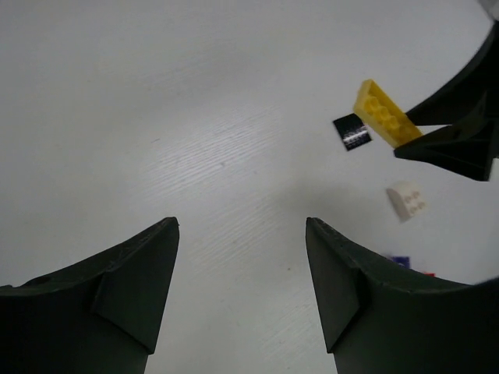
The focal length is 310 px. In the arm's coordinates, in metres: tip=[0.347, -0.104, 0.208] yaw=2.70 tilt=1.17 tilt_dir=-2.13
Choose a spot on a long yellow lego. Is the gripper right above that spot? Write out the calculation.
Long yellow lego: pixel (375, 108)
Spot straight below the gripper: (196, 252)
Error right in the picture ≈ 0.139 m
Error up in the picture ≈ 0.120 m
Picture right, in the arm's axes = (cos(yaw), sin(yaw)) = (cos(2.70), sin(2.70)) = (-0.904, 0.427)
Picture up, in the arm's axes = (-sin(yaw), cos(yaw)) = (-0.427, -0.904)
Move = error right × picture right + error up × picture up = 0.139 × (-0.904, 0.427) + 0.120 × (-0.427, -0.904) = (-0.177, -0.049) m
Goal = tip + move = (0.347, -0.104) + (-0.177, -0.049) = (0.170, -0.153) m
Distance to move = √((-0.177)² + (-0.049)²) = 0.184 m
Lined up (within 0.02 m)? 0.184 ≥ 0.02, so no
